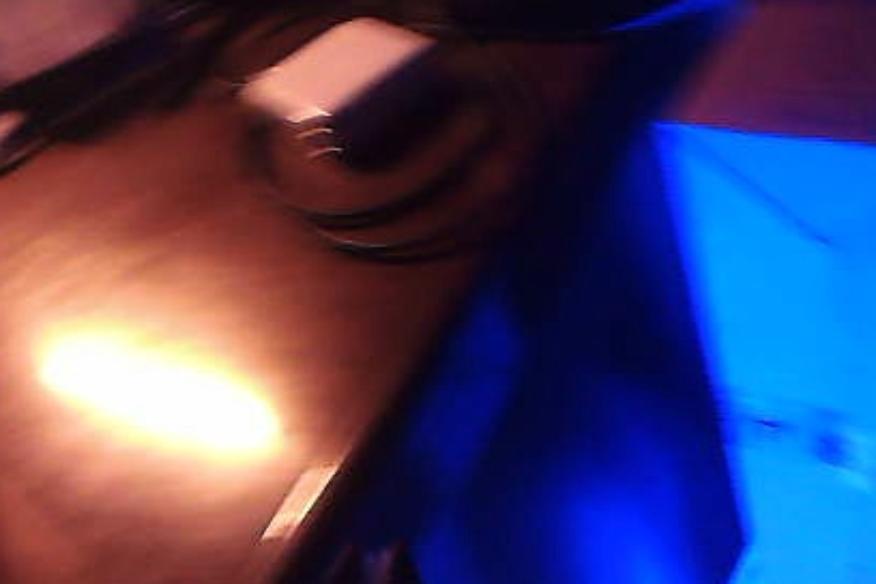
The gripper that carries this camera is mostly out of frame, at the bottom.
Prompt: find the forward offset of the white adapter @ (338, 80) from the fingertips along the gripper's axis
Options: 73cm | 41cm
Response: 41cm

Prompt: Give me the fingertip distance to the blue-lit carton @ (831, 316).
Options: 20cm | 65cm | 11cm | 36cm
Response: 36cm

Prompt: On which side, left or right, of the fingers is the white adapter @ (338, 80)?
Options: left | right
Response: left

